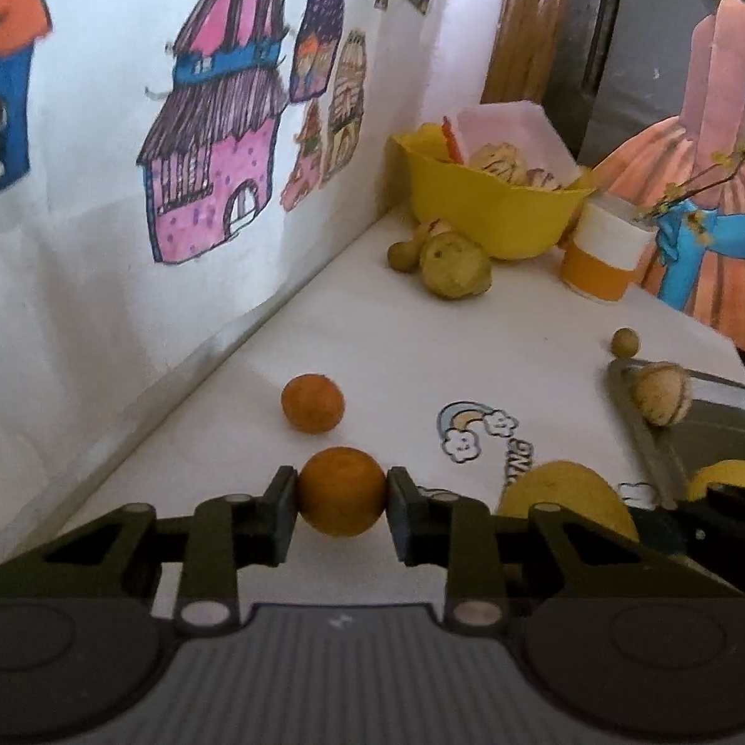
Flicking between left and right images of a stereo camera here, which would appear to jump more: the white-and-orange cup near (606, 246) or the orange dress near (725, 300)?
the white-and-orange cup
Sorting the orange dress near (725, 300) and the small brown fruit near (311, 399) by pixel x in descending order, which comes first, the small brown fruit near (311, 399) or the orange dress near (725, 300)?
the orange dress
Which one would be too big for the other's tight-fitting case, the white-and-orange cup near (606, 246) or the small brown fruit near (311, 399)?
the white-and-orange cup
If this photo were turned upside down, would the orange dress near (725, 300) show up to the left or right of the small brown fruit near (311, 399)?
left
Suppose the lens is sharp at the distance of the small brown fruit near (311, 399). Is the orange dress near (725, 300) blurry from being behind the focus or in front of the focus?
behind the focus
